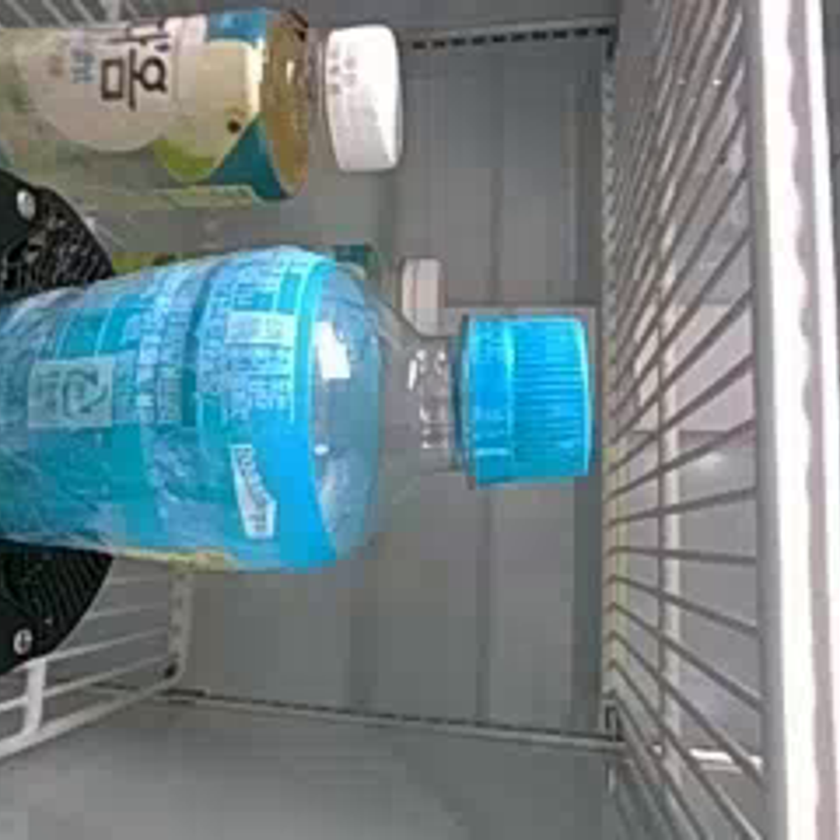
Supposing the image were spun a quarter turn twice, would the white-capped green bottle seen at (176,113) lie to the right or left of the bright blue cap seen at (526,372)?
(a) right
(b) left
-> a
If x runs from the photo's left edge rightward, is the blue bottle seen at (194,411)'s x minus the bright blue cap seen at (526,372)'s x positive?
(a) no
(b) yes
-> a
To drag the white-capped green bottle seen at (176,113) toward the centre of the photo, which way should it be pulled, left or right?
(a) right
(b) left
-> a
